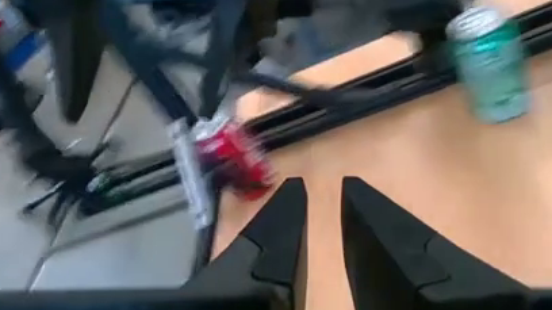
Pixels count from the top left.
| pixel (x=360, y=81) camera range (inches) | 26.3 |
| distance camera to pixel (x=397, y=142) (inches) | 21.9 |
| more distant: pixel (x=328, y=253) or pixel (x=292, y=222) | pixel (x=328, y=253) |
| camera-to-pixel (x=158, y=176) distance (inches) | 29.1 |
| deeper of pixel (x=58, y=50) and pixel (x=152, y=229) | pixel (x=152, y=229) |
